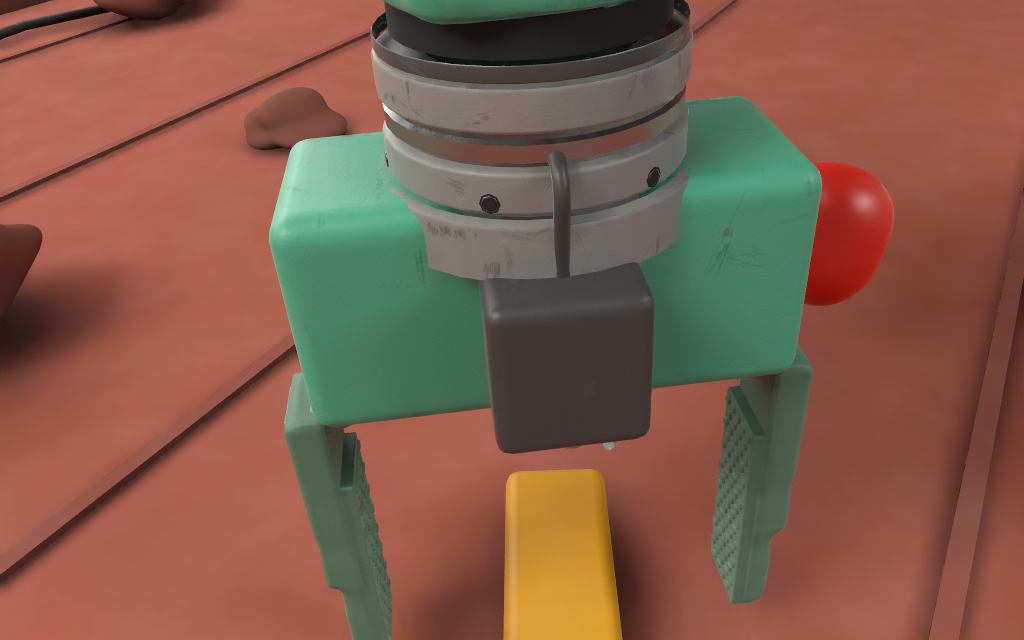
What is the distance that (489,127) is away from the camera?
14.9cm

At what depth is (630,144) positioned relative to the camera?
6.16 inches

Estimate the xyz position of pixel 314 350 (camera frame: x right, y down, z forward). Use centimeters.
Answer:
(-4.1, 0.6, 17.8)

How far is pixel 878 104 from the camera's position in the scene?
0.640m

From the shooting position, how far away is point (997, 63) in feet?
2.290

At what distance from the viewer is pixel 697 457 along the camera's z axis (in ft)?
1.129

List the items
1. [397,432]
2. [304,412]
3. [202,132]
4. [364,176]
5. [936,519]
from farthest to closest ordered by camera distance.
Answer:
[202,132], [397,432], [936,519], [304,412], [364,176]

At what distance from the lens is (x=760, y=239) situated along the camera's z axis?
17.5 centimetres

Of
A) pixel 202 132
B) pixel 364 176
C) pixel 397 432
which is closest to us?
pixel 364 176

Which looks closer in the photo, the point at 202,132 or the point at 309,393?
the point at 309,393

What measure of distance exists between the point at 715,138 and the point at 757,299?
0.036 m

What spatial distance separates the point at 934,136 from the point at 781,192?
0.490 metres

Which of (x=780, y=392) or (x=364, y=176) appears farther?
(x=780, y=392)

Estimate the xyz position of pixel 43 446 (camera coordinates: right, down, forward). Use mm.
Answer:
(-203, 55, 371)

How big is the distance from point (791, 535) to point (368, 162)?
0.213 m

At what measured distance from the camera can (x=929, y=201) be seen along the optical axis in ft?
1.675

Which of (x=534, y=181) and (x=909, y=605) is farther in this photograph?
(x=909, y=605)

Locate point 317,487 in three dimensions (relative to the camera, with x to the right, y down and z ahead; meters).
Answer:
(-0.049, 0.042, 0.216)

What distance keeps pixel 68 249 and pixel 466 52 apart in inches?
17.88

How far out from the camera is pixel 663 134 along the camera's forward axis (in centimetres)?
16.4

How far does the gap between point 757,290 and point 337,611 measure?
0.189m

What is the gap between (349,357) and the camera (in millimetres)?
180

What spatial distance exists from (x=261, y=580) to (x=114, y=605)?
0.051 meters
